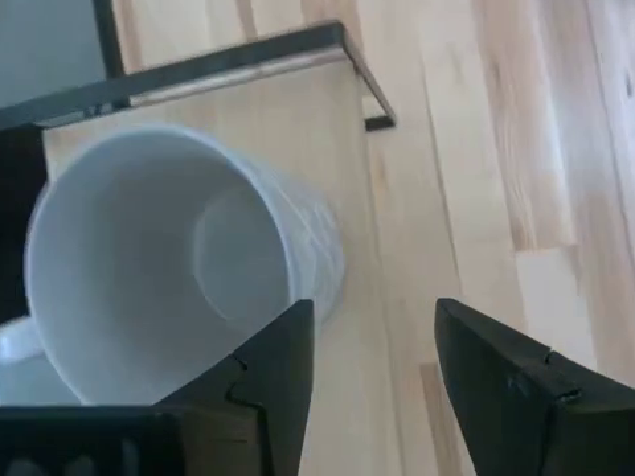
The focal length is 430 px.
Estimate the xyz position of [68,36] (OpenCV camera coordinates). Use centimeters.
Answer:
(-81.8, -66.3, 143.3)

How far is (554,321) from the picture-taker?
32.1 cm

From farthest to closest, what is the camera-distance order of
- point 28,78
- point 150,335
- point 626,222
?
point 28,78
point 626,222
point 150,335

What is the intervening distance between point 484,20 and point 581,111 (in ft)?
0.33

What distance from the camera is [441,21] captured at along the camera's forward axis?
13.11 inches

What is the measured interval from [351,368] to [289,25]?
0.29 m

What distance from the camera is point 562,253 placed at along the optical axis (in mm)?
317

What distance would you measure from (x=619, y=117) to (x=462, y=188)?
12.0 cm

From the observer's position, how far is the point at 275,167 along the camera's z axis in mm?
219

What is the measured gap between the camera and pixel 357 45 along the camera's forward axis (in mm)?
354

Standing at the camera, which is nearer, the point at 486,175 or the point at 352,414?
the point at 352,414

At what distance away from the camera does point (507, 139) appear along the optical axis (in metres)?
0.32

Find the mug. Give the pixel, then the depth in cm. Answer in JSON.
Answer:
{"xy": [173, 277], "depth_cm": 21.1}

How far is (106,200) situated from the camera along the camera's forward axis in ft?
0.54

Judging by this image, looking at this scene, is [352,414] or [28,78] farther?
[28,78]

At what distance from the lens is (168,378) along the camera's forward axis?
18.2cm

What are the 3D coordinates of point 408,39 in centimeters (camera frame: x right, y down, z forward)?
(7.3, -15.9, 34.1)

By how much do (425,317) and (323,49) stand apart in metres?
0.24
